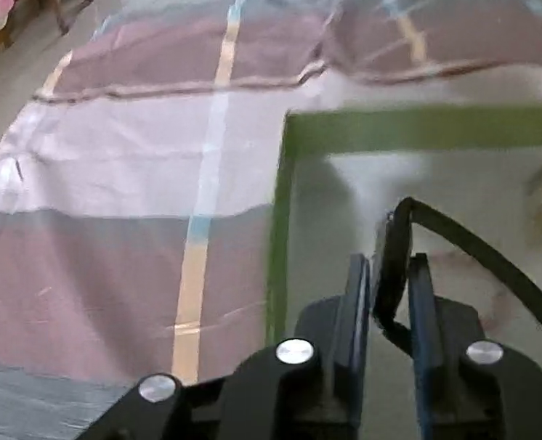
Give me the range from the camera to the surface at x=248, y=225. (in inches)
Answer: 11.4 in
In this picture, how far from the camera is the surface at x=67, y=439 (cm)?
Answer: 20.8 cm
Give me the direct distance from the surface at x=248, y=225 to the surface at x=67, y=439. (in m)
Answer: 0.178 m
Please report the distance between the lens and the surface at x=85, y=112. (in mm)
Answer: 399 mm
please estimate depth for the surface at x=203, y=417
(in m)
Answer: 0.078 m
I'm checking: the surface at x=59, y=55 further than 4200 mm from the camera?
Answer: no
